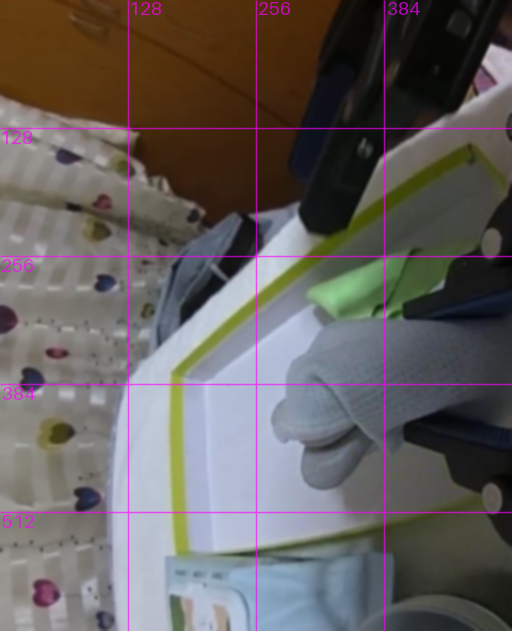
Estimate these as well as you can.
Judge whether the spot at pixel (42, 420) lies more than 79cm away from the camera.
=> no
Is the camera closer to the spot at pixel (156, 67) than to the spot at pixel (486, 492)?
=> no
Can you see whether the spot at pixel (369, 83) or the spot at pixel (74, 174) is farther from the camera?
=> the spot at pixel (74, 174)
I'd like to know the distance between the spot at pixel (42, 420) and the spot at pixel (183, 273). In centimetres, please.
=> 37.2cm
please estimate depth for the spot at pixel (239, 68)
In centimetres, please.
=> 77.2cm
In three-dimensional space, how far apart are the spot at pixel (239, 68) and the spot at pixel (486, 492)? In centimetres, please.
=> 92.4cm
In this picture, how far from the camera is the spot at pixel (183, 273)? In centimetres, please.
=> 74.9cm
